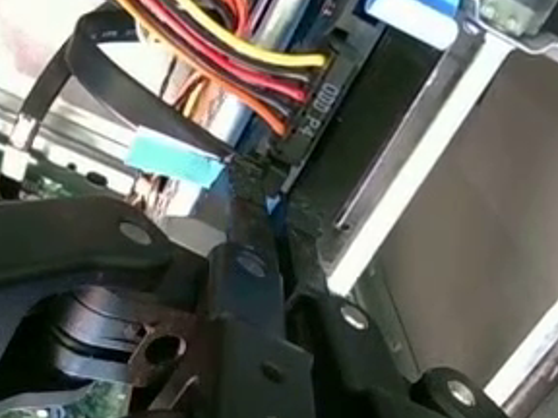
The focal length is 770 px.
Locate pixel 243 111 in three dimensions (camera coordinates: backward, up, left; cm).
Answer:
(-16.3, 2.0, 0.8)

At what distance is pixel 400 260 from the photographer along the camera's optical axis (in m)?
0.303

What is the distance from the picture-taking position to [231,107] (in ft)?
0.533

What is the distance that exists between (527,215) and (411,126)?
0.275 ft

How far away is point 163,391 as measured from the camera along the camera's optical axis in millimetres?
103

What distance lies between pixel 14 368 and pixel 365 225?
88 mm

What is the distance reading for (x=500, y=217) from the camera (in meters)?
0.245

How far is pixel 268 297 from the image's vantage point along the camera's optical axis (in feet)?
0.379

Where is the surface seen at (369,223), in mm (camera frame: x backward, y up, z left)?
(-168, -3, -19)

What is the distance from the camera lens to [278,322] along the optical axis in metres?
0.111

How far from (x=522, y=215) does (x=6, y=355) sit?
171 millimetres

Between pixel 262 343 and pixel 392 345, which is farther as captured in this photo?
pixel 392 345

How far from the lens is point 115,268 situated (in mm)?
106

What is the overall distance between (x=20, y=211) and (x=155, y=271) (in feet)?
0.070

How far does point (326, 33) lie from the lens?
0.155m

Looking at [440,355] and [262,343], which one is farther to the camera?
[440,355]
